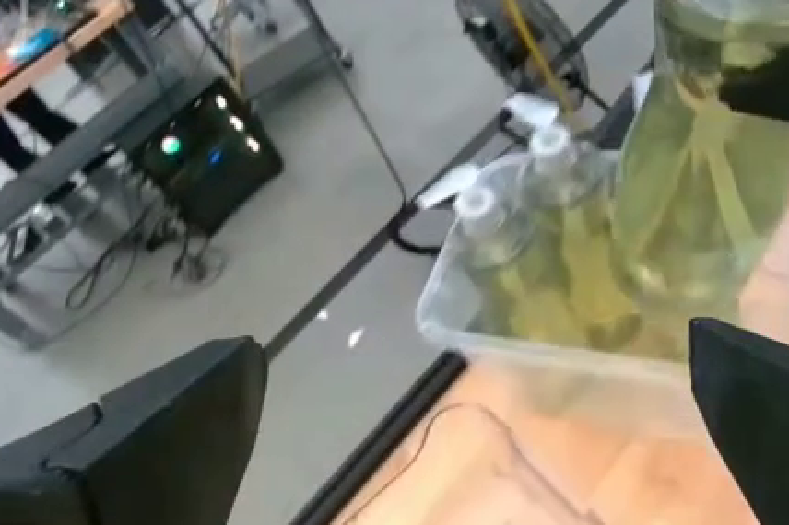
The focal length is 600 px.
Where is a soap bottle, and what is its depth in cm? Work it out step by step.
Pixel: (507, 266)
Endpoints: (477, 287), (545, 258)
Size in pixels = √((545 − 477)² + (287 − 258)²) = 74 px
True size ≈ 5.0 cm
Depth = focal length × true size ÷ size in pixels = 600 × 5.0 ÷ 74 = 40.5 cm
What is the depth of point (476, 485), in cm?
49.3
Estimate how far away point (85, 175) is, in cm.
263.8
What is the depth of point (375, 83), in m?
2.789
